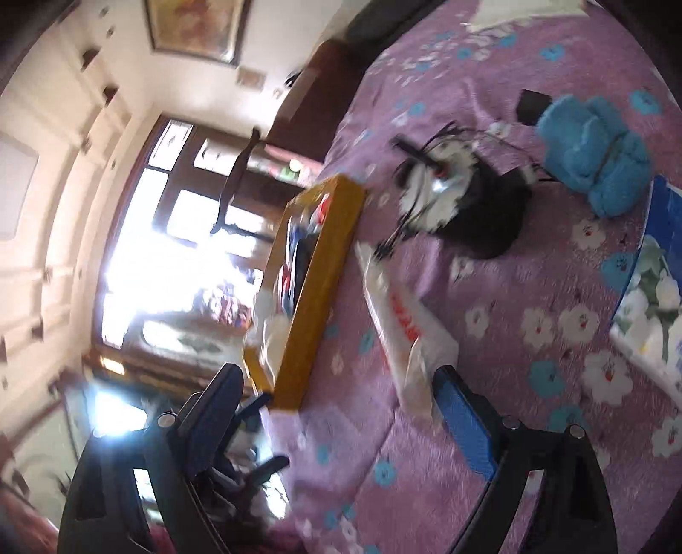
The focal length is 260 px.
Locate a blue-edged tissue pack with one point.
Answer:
(652, 298)

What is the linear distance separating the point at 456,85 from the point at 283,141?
1.212 meters

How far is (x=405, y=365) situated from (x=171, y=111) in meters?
3.949

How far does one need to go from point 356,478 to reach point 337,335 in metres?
0.139

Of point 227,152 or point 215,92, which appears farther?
point 227,152

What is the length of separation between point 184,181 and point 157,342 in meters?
2.045

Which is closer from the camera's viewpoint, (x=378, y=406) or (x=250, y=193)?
(x=378, y=406)

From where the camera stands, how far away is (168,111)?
2.279m

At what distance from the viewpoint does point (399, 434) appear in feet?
0.479

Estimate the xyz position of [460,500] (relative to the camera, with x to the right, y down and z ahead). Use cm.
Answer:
(6.3, 10.4, 9.1)

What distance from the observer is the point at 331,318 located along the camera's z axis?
0.922ft

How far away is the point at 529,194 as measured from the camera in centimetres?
10.5

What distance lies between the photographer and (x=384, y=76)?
371 millimetres

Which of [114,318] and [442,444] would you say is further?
[114,318]

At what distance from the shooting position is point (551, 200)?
3.72 inches

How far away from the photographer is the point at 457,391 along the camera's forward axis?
8.2 cm

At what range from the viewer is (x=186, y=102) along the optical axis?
6.946 ft

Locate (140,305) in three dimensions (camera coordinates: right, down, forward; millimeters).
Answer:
(-2438, 140, 2598)
